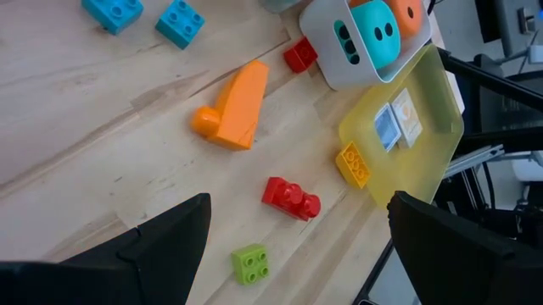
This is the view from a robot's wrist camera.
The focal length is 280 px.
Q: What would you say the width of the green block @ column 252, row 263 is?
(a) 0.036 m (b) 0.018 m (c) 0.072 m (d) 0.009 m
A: a
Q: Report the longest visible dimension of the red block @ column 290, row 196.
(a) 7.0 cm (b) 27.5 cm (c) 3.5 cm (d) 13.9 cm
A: a
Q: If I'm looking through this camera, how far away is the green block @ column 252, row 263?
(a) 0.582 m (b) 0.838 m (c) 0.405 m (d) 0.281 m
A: d
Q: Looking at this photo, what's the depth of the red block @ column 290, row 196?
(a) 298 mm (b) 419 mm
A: a
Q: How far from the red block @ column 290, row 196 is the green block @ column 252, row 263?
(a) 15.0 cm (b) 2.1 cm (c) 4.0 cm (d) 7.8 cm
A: d
